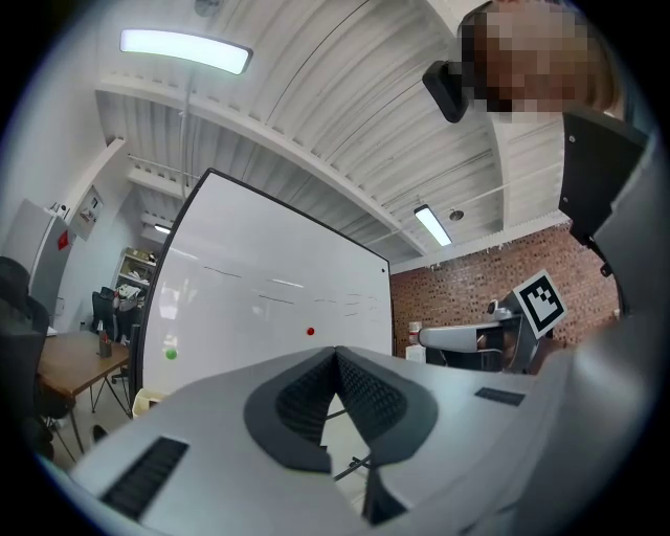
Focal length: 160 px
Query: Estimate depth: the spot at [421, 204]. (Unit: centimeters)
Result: 249.4 cm.
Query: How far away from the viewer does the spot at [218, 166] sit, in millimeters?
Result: 1789 mm.
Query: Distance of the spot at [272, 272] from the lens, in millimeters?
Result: 624 mm.
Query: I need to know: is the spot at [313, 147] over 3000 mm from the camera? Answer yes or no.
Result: No.
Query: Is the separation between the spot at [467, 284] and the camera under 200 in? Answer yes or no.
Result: Yes.
